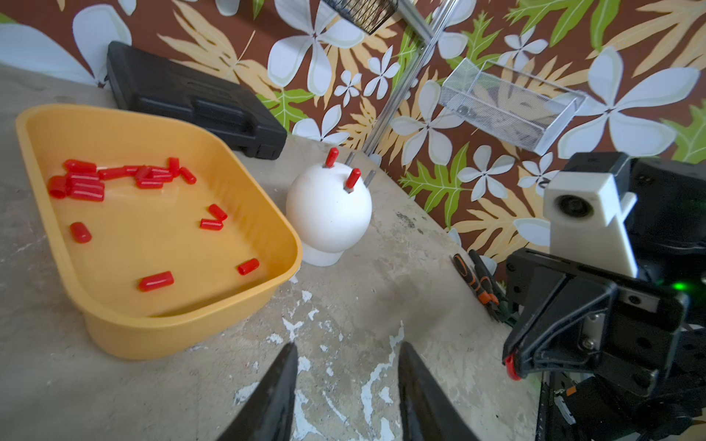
### Let me know the depth of the point at (266, 255). Round it.
11 inches

### The point at (171, 71) is it farther from camera than the point at (614, 293)? Yes or no?
Yes

### The point at (412, 410) further away than the point at (259, 291)? Yes or no?
No

### What is the depth value of the point at (469, 422)? Round it.
11 inches

